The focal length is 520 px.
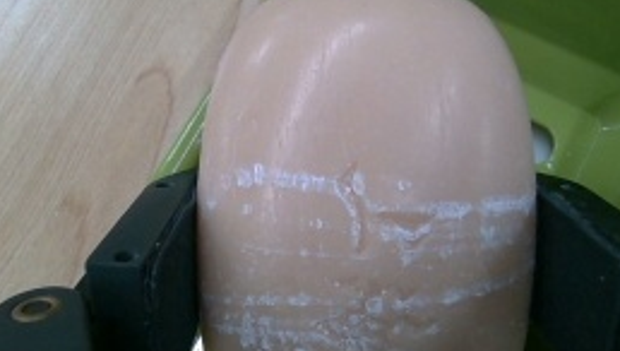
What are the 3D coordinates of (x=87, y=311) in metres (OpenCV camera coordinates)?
(-0.029, 0.018, 0.068)

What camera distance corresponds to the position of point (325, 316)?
70mm

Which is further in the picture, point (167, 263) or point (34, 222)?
point (34, 222)

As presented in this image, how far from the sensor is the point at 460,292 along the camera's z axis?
0.231 feet

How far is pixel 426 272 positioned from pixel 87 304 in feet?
0.149

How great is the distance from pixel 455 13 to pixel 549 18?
4.4cm

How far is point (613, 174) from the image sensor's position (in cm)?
11.4

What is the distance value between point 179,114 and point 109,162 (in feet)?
0.075

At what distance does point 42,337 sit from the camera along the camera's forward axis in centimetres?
6.2

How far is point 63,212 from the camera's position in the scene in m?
0.138

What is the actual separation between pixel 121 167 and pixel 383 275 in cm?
9.4

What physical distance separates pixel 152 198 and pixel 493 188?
0.171 feet

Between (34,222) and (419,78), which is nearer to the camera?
(419,78)

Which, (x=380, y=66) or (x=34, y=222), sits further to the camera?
(x=34, y=222)

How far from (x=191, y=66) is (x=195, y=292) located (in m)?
0.079

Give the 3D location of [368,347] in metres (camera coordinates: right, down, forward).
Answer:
(0.008, 0.023, 0.070)

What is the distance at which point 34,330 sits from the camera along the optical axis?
6.3 cm

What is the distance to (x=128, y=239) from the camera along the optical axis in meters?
0.072

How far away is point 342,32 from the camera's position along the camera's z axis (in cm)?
7.6

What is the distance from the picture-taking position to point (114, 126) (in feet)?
0.468

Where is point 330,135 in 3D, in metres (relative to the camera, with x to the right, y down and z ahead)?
(0.003, -0.005, 0.070)
